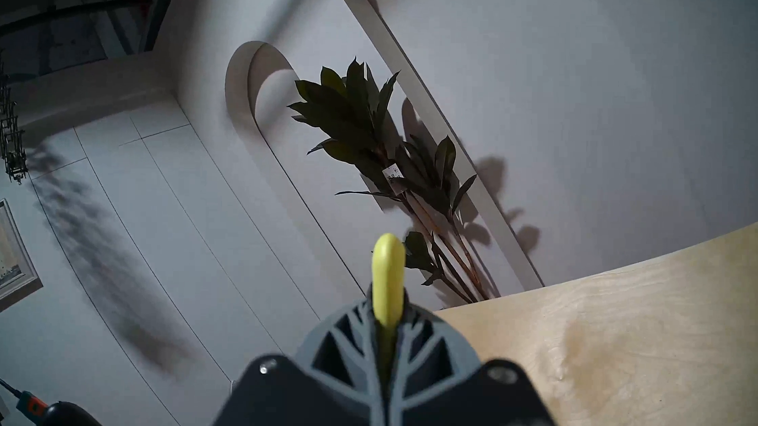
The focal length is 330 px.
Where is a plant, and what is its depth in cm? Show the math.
Position in the image: (346, 107)
Endpoints: (320, 78), (477, 268)
Apparent size = √((477 − 320)² + (268 − 78)²) = 246 px
Real size ≈ 107.8 cm
Depth = focal length × real size / apparent size = 330 × 107.8 / 246 = 144.6 cm
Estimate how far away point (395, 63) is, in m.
1.48
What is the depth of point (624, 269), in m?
0.35
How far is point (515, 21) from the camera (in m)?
1.24
